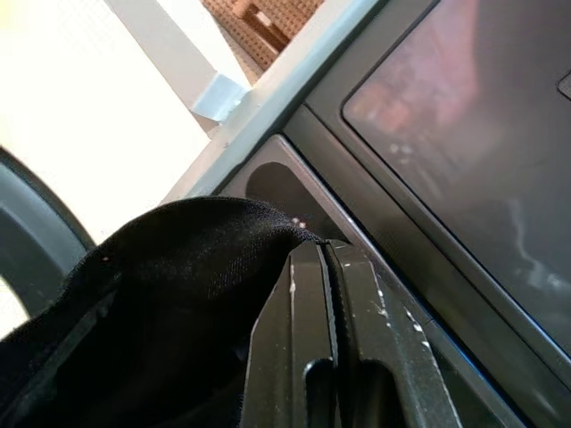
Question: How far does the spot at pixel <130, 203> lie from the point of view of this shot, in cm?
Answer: 30.3 cm.

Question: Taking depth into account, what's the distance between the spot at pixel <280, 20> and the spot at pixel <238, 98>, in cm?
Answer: 18.4 cm.

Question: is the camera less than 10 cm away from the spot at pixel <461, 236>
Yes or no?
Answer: No.

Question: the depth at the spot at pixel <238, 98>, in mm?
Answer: 255 mm.

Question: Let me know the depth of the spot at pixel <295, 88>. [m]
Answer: 0.254 m.

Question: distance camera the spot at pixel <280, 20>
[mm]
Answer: 382 mm.

